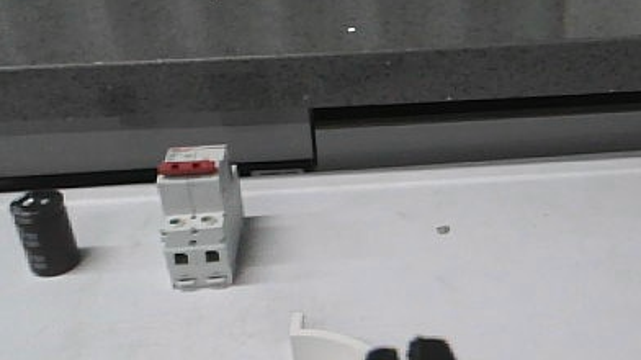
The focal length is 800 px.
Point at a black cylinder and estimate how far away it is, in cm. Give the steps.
Pixel: (40, 216)
Edge pixels: (32, 192), (60, 274)
Size in the image = √((60 - 32)² + (274 - 192)²) = 87 px
Physical size ≈ 5.1 cm
Depth = focal length · physical size / size in the image = 800 · 5.1 / 87 = 46.9 cm
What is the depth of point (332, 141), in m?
0.588
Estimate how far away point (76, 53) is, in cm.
55.3
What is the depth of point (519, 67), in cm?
55.2
